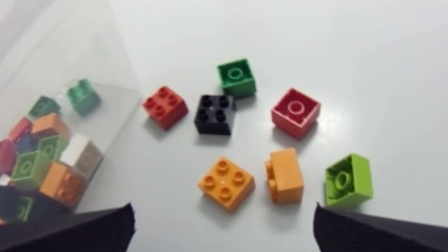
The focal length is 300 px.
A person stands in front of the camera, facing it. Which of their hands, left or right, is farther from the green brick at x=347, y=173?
Right
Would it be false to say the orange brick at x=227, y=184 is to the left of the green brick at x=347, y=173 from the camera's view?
No
